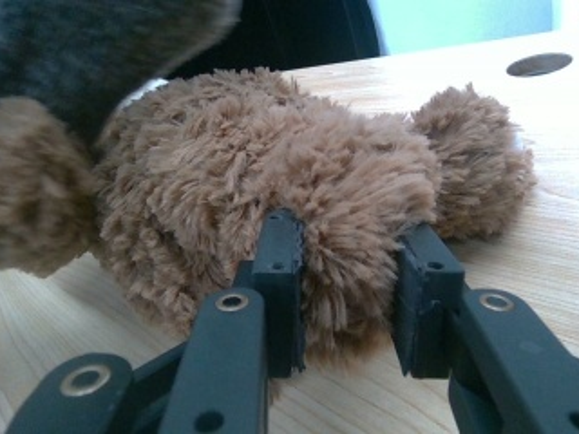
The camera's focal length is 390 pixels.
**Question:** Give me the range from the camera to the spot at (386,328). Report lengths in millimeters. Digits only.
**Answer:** 92

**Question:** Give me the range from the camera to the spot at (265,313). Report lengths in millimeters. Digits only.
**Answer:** 68

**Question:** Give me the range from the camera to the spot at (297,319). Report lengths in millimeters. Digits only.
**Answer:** 77

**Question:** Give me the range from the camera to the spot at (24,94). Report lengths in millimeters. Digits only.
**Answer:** 170

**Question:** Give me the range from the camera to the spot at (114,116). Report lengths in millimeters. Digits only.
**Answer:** 177

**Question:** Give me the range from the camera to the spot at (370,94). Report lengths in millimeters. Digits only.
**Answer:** 416

